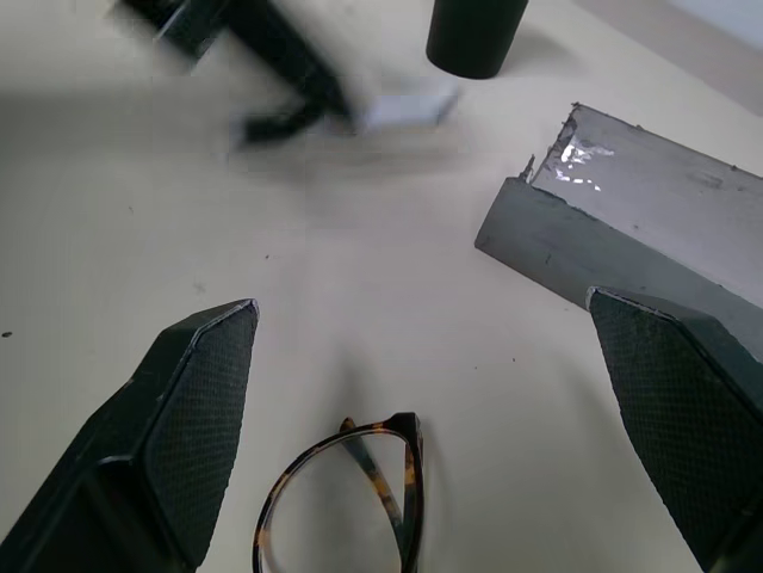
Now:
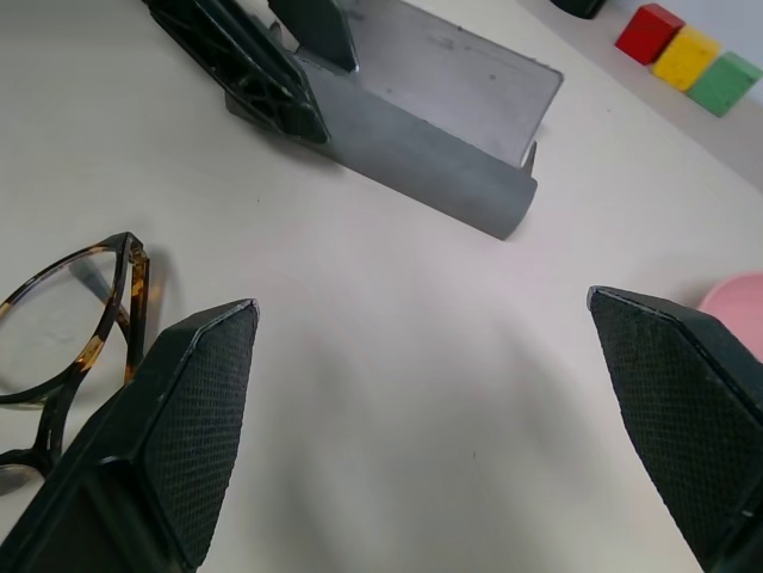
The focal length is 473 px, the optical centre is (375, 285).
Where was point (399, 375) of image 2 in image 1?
out of view
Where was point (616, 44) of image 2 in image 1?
out of view
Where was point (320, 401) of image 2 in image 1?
out of view
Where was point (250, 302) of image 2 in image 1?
on the gripper
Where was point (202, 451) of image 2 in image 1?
on the gripper
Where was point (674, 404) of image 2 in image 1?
on the gripper
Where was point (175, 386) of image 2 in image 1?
on the gripper
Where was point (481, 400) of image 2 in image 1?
out of view
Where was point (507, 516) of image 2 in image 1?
out of view
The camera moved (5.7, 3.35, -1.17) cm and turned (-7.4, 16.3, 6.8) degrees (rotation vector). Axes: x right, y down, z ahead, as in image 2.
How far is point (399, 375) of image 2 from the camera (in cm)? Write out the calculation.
Match in image 1: out of view, so can't triangulate
Estimated depth ≈ 16.7 cm
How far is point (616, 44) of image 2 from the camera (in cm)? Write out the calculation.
Match in image 1: out of view, so can't triangulate
Estimated depth ≈ 48.1 cm
